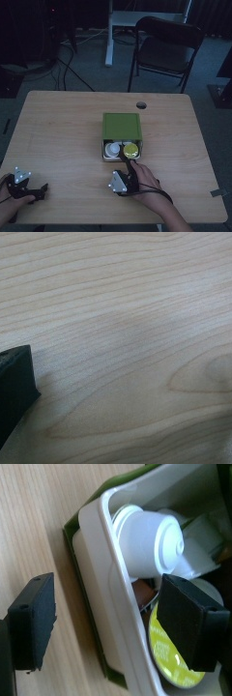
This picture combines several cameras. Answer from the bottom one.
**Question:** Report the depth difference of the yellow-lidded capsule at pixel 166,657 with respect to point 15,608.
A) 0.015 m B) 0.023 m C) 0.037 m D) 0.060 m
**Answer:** D) 0.060 m

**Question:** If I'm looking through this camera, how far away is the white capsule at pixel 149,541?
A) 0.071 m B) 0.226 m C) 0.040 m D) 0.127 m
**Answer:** D) 0.127 m

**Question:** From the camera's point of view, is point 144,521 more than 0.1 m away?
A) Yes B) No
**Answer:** A) Yes

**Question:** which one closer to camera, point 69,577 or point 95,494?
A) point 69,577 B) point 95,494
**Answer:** B) point 95,494

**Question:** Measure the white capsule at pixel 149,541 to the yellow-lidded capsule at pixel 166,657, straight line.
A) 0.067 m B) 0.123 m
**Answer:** A) 0.067 m

